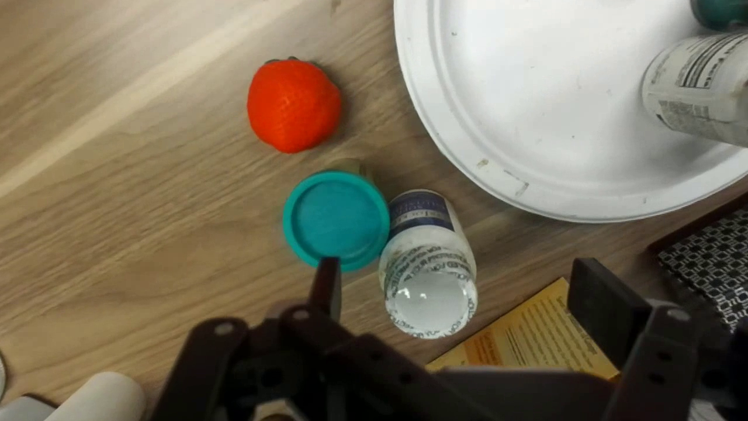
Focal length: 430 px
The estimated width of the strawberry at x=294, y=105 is 1.8 inches.
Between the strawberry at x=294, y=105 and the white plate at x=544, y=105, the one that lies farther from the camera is the white plate.
